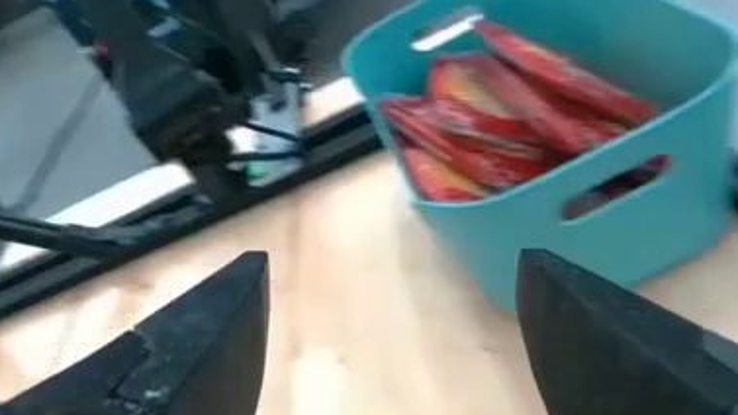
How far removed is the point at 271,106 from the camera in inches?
28.27

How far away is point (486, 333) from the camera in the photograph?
40.1cm

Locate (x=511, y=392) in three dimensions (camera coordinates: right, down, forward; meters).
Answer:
(0.079, 0.102, 0.365)

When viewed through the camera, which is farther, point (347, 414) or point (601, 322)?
point (347, 414)

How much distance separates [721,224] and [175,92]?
1.393 ft

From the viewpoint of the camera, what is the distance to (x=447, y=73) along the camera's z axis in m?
0.481

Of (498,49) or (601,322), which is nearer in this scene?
(601,322)

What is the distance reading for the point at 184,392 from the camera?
6.3 cm

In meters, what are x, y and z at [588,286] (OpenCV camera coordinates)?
(0.030, 0.011, 0.091)

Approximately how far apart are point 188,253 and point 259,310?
0.542 meters

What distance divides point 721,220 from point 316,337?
267mm

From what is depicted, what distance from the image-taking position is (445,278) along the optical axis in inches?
17.64

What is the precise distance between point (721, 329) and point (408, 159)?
207 millimetres

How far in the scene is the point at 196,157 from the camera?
1.943ft

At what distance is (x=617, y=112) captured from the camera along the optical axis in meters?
0.358

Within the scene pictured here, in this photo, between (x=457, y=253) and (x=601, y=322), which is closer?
(x=601, y=322)

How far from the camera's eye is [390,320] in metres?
0.442

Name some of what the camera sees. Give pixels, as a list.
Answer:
- teal basket (621, 126)
